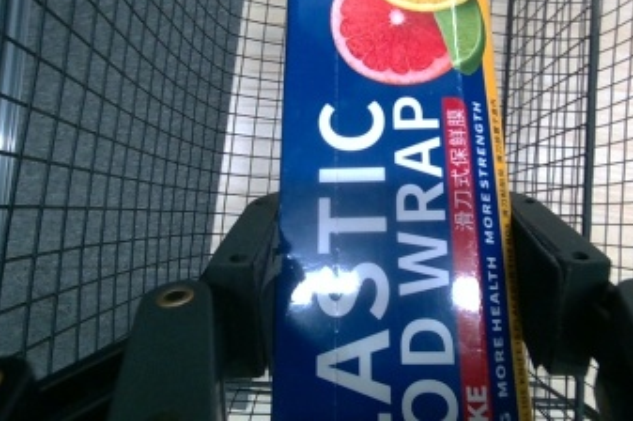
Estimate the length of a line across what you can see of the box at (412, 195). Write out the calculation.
Real span ≈ 4.7 cm
Endpoints: (280, 195), (508, 195)
Span in the image = 508 − 280 = 228 px
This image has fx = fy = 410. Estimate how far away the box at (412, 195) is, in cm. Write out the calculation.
Depth = focal length × real span ÷ span in the image = 410 × 4.7 ÷ 228 = 8.5 cm
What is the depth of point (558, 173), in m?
0.321
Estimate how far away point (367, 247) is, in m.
0.082
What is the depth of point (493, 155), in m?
0.086
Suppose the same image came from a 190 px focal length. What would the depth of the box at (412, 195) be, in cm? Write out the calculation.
Depth = focal length × real span ÷ span in the image = 190 × 4.7 ÷ 228 = 3.9 cm
